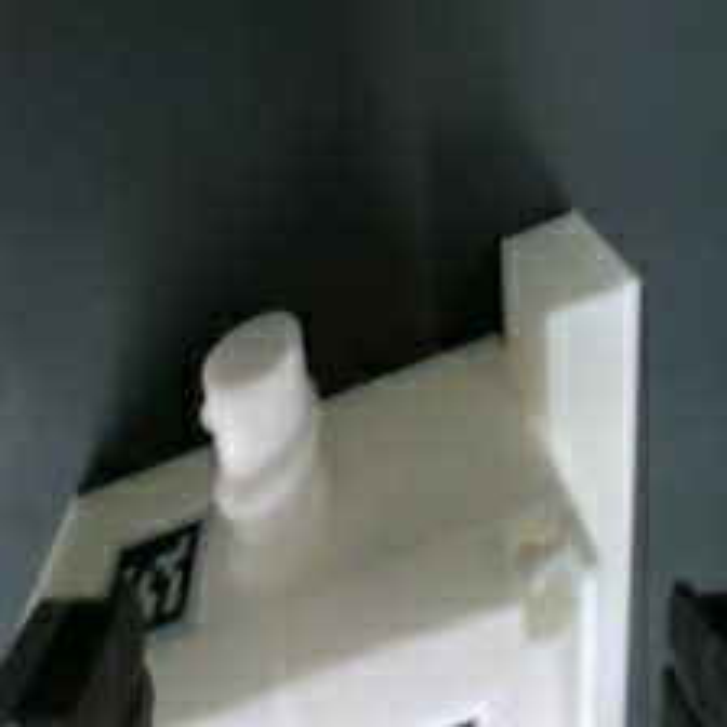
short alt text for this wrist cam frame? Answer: White part with threaded post and black-and-white marker
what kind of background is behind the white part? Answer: It's a plain dark grey surface with some shadow on it.
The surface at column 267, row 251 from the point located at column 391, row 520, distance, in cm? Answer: 5.1cm.
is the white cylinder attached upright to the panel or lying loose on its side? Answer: It's standing up from the white panel.
